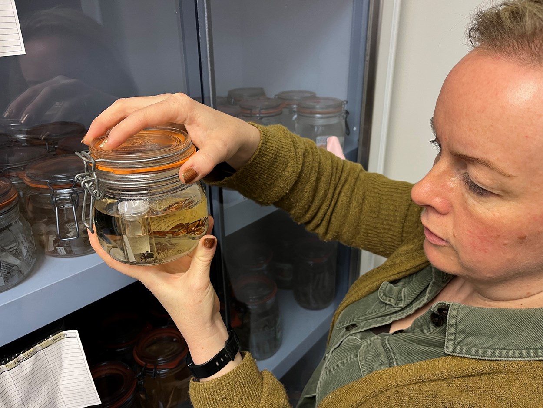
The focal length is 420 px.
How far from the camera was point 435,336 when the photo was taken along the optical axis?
2.08ft

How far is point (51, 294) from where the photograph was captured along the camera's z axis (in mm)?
593

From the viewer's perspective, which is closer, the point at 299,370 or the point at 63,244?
the point at 63,244

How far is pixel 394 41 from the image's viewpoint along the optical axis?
118 cm

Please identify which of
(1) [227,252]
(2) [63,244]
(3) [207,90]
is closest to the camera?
(2) [63,244]

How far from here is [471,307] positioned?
61cm

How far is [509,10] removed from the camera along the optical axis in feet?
1.76

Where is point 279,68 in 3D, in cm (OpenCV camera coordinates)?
(2, -40, 124)

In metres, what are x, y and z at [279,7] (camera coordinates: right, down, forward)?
(0.02, -0.54, 1.13)

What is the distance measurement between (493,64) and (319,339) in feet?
3.57

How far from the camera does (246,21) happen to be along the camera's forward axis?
109cm

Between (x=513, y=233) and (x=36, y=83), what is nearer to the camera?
(x=513, y=233)

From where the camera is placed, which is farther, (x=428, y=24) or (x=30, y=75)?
(x=428, y=24)

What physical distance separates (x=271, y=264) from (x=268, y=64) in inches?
25.4

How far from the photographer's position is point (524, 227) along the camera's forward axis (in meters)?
0.49

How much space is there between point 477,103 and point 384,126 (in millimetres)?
794

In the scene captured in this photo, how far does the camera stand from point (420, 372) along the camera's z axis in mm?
583

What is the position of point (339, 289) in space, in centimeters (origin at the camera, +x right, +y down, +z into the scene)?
(25, 31, 152)

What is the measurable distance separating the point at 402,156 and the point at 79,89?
0.97m

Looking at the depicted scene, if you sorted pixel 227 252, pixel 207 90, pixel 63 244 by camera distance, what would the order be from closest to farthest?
1. pixel 63 244
2. pixel 207 90
3. pixel 227 252

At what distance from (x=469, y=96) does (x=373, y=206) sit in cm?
39

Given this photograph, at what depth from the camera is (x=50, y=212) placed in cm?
67

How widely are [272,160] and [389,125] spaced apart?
701 millimetres
